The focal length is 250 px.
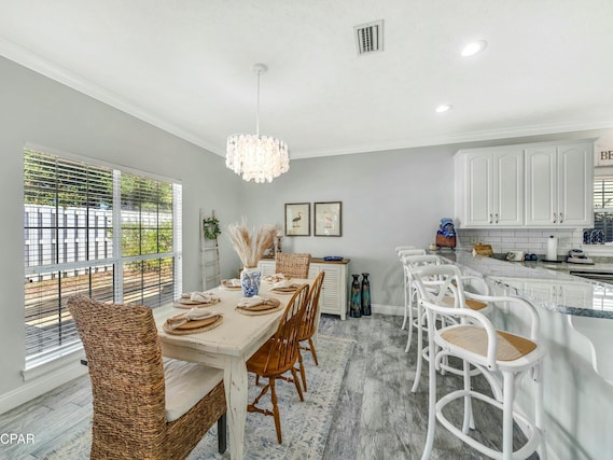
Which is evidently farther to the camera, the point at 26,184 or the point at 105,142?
the point at 105,142

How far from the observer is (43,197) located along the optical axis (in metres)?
2.03

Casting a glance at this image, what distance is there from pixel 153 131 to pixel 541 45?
3646 mm

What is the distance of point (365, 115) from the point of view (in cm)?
300

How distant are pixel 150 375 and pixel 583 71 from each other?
146 inches

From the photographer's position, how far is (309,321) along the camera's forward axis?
2110mm

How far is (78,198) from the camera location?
7.42 feet

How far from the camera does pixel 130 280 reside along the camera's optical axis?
2.75 meters

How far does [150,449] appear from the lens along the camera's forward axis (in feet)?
3.50

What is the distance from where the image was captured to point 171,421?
1.15 m

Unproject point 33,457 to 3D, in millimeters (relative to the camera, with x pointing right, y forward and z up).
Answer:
(-1617, 1474, -1347)

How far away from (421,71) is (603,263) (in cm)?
323

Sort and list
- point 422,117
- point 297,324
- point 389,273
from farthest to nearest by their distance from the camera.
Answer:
1. point 389,273
2. point 422,117
3. point 297,324

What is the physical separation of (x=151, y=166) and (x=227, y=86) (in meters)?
1.37

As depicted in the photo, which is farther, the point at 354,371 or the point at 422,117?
the point at 422,117

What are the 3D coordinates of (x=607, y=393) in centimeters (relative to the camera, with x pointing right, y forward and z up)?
(135, 118, -74)

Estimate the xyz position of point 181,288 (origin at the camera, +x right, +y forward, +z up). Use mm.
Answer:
(-1675, 3364, -778)

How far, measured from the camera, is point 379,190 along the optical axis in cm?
401

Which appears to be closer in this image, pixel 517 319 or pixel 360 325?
pixel 517 319

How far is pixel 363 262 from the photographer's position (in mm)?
4102

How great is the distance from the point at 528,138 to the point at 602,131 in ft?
2.36

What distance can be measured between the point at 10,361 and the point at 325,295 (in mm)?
3156

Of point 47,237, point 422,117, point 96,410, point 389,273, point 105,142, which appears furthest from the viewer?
point 389,273
